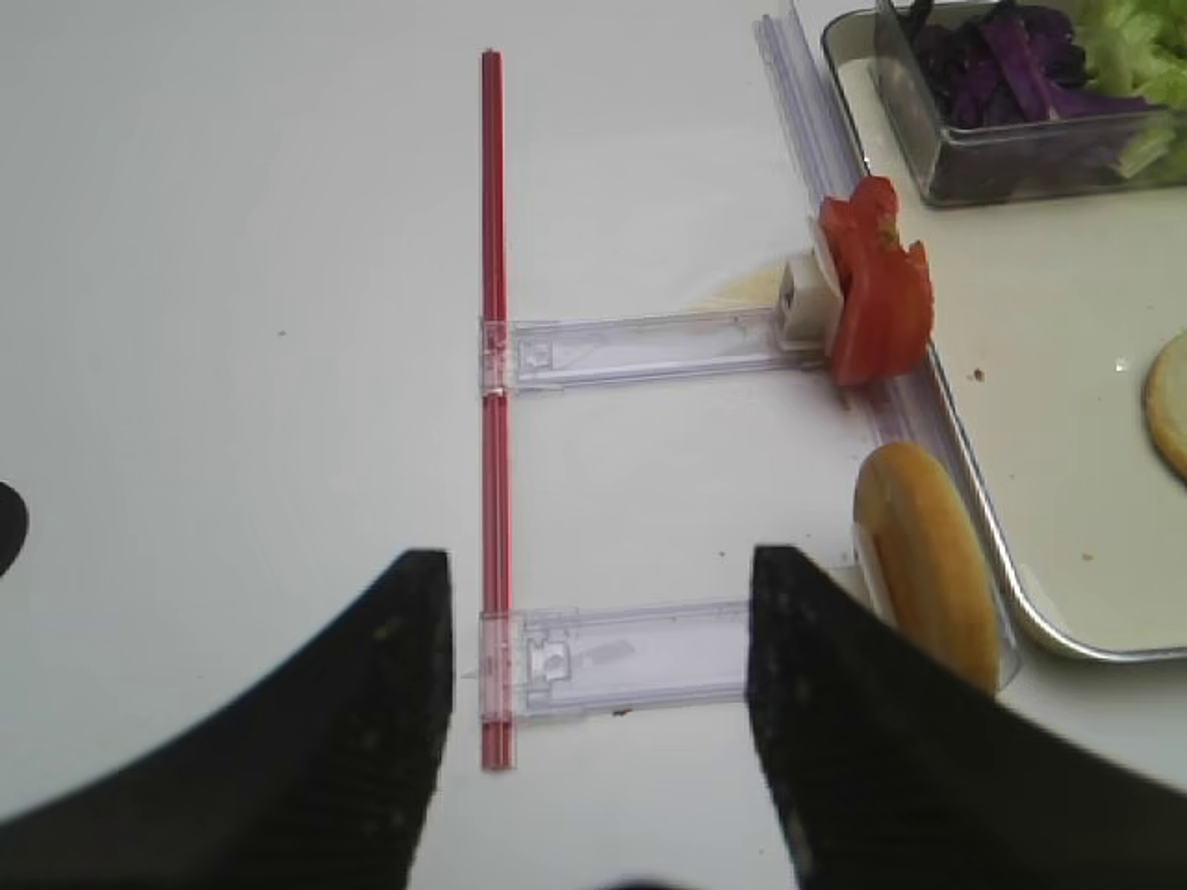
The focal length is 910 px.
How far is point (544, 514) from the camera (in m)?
0.368
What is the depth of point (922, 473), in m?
0.269
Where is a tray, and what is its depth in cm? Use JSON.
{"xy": [1061, 305], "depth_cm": 41.2}
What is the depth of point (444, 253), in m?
0.452
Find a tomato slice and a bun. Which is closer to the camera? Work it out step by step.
Tomato slice: at (883, 329), depth ≈ 35.1 cm
Bun: at (909, 508), depth ≈ 26.6 cm
Compare the depths: 26.6 < 35.1
Closer: bun
